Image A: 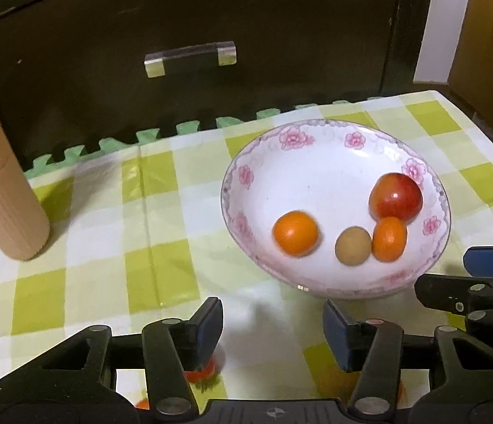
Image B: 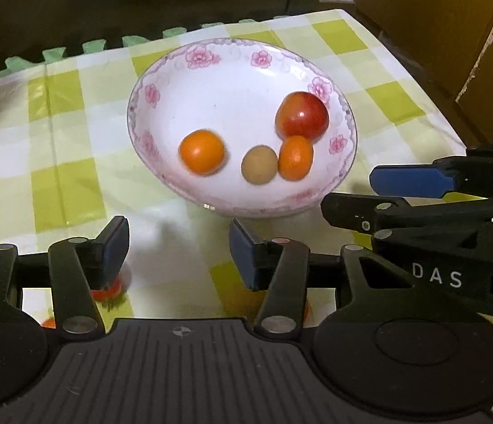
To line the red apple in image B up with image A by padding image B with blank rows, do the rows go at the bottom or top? Top
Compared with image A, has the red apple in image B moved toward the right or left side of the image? Left
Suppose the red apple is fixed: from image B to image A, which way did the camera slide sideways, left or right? Left
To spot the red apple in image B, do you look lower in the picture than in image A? No
